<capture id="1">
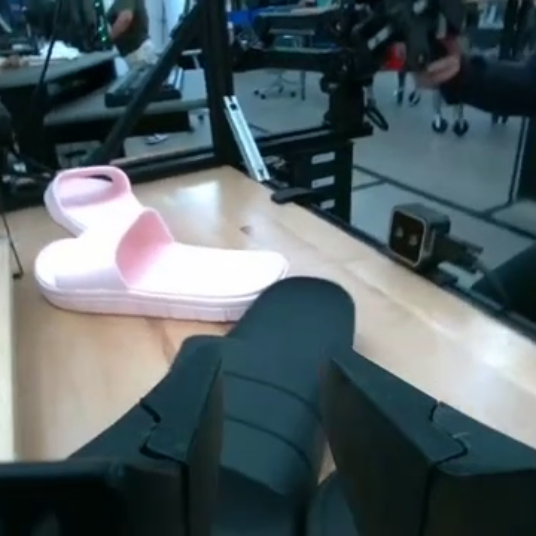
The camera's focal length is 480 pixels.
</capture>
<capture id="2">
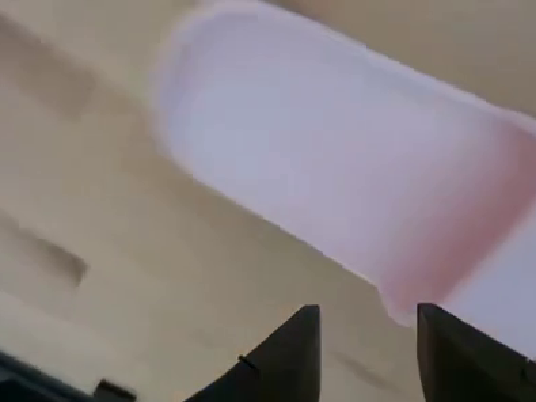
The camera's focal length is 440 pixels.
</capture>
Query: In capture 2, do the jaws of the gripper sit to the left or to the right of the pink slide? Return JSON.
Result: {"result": "left"}
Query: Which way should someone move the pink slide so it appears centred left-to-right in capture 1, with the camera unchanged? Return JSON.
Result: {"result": "right"}
